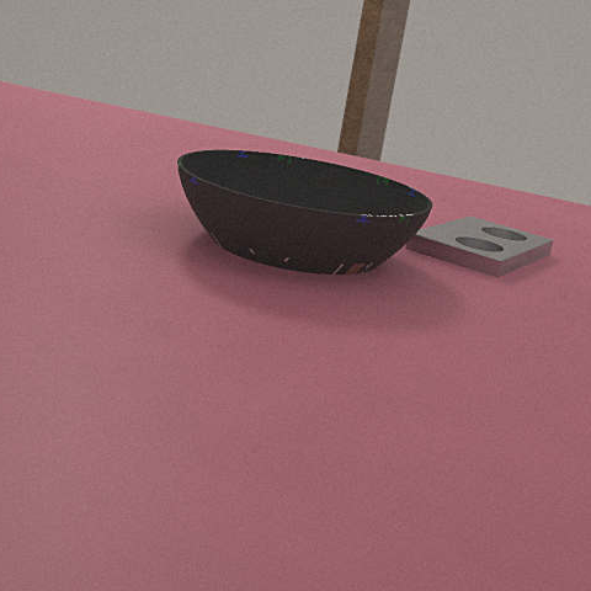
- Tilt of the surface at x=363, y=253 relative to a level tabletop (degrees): 55 degrees
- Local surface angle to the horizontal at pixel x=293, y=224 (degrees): 67 degrees
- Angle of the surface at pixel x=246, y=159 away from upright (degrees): 15 degrees
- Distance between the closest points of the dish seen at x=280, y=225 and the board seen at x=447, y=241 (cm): 1.3 centimeters
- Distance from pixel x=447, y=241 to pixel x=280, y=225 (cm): 11.0 centimeters
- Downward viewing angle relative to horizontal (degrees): 18 degrees
